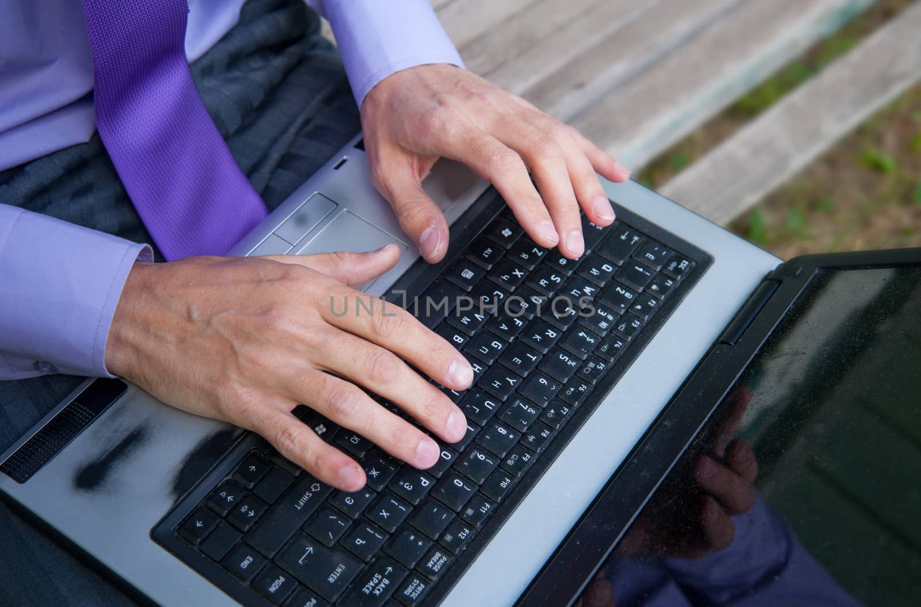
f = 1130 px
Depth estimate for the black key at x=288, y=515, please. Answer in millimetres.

~525 mm

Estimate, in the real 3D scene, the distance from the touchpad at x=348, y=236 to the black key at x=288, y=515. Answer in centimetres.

~16.2 cm

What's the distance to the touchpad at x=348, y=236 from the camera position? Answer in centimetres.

~61.4 cm

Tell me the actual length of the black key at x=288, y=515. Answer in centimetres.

~4.3 cm

